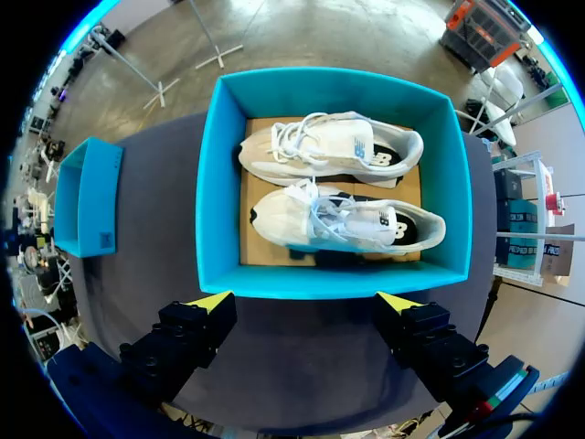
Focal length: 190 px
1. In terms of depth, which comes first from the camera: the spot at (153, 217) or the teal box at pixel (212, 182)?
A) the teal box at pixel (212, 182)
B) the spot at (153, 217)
A
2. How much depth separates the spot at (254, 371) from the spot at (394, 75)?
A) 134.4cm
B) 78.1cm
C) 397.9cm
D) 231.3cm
B
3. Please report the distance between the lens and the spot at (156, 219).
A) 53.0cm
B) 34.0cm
B
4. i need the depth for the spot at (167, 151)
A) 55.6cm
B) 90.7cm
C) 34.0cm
C
